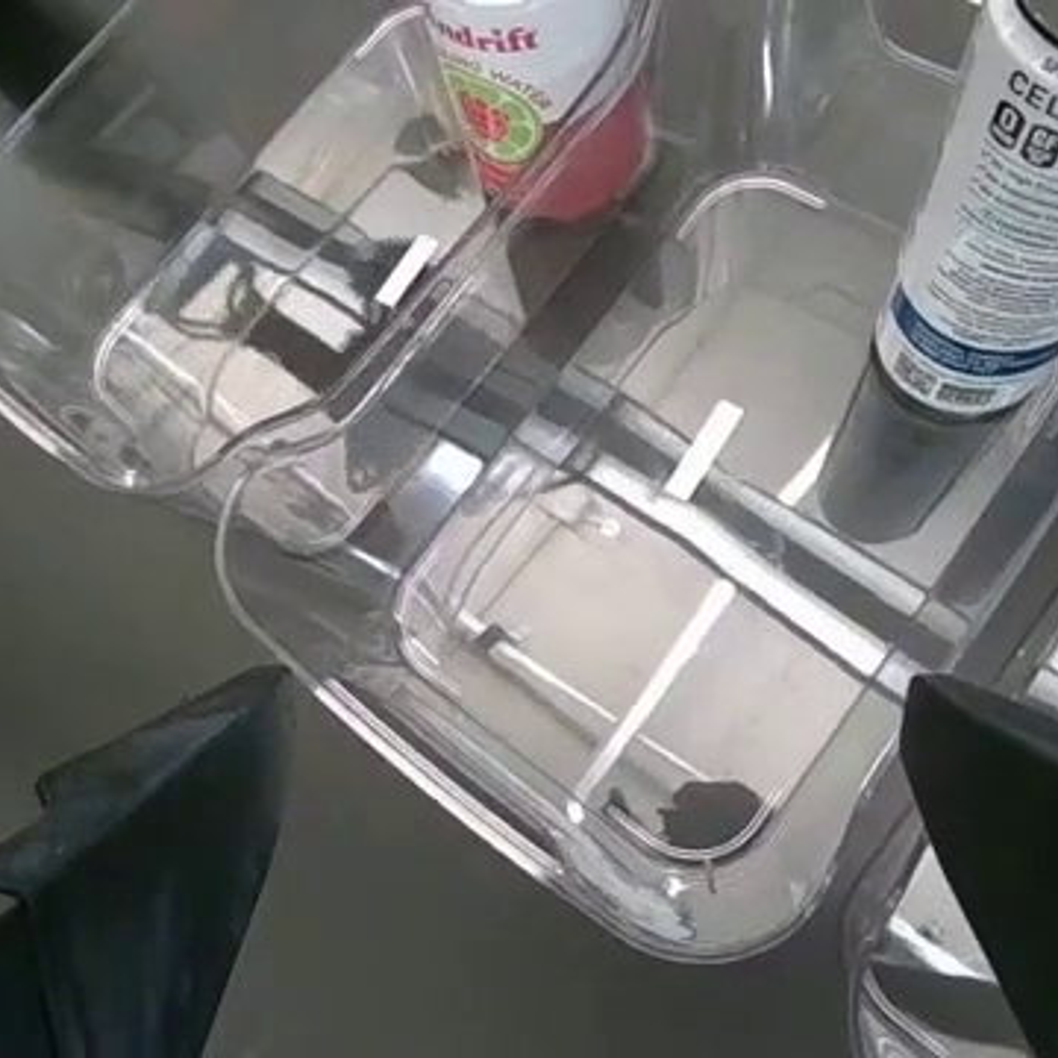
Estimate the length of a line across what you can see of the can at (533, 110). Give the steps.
Physical size ~ 6.8 cm
Edge pixels: (459, 110), (648, 110)
Size in the image = 648 - 459 = 189 px
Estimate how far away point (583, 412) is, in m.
0.351
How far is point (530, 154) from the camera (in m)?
0.321
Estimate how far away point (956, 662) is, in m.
0.301
